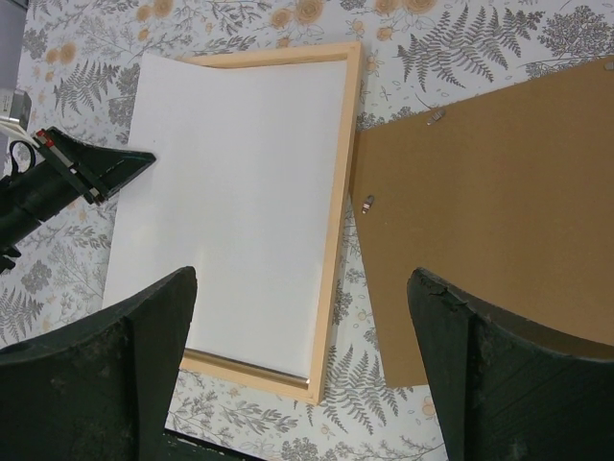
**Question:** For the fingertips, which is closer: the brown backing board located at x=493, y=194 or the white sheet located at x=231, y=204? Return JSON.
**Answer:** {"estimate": "brown backing board"}

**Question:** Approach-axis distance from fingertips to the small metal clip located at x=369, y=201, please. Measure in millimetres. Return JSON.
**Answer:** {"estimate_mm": 233}

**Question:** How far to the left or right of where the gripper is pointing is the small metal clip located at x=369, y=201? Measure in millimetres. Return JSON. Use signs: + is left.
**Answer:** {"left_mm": -82}

